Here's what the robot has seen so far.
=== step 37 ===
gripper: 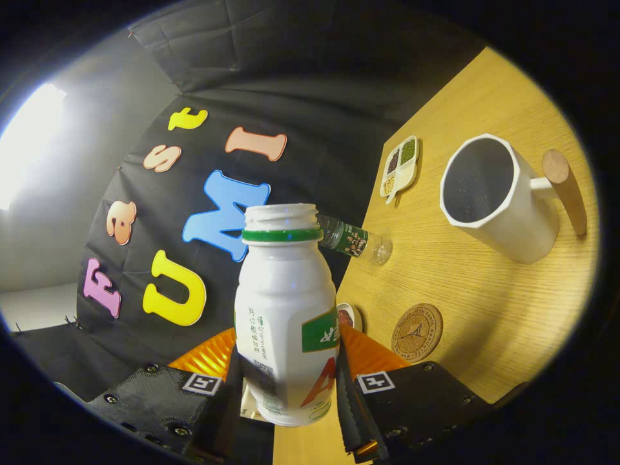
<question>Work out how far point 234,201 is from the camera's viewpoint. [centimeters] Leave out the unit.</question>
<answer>84.8</answer>
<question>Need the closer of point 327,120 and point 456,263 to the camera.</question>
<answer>point 456,263</answer>
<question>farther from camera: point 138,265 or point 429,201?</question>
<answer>point 138,265</answer>
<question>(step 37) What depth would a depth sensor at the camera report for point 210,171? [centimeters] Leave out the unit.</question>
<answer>86.8</answer>
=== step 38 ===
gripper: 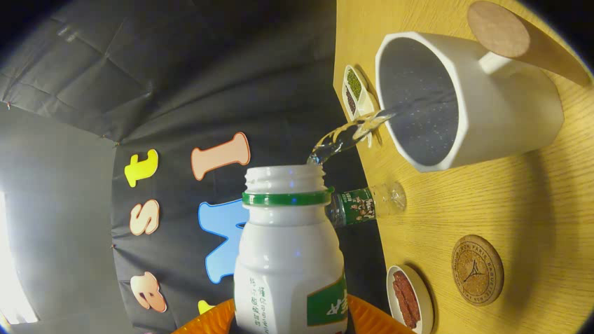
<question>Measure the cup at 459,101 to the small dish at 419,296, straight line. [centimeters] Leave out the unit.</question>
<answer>35.9</answer>
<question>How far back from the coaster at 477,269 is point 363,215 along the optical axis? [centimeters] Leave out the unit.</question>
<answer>21.6</answer>
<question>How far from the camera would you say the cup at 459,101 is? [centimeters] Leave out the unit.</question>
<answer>6.0</answer>
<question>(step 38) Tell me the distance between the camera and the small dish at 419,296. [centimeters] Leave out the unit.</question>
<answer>27.0</answer>
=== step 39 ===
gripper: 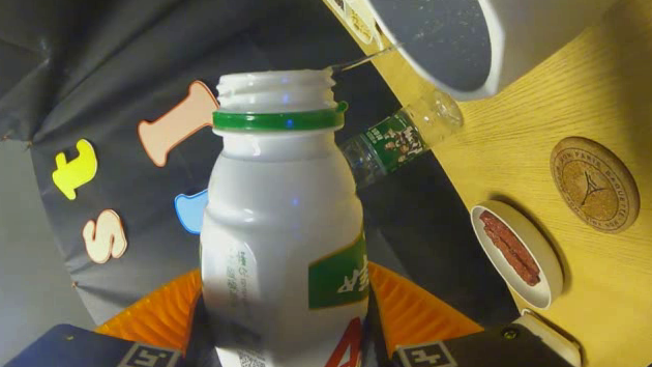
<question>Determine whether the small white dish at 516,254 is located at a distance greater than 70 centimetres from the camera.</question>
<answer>Nope</answer>
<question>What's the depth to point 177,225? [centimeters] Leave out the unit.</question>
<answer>94.6</answer>
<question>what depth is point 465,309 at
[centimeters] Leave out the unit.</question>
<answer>77.1</answer>
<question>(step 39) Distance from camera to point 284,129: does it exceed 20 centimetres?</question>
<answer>Nope</answer>
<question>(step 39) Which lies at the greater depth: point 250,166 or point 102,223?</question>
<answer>point 102,223</answer>
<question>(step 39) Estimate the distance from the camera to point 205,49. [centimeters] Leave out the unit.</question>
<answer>91.6</answer>
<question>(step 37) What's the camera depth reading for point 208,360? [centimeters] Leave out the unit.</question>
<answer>7.7</answer>
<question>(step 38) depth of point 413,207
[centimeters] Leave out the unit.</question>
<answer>36.3</answer>
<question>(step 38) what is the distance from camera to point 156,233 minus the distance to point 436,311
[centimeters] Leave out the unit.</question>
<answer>67.4</answer>
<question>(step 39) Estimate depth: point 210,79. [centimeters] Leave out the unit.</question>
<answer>91.7</answer>
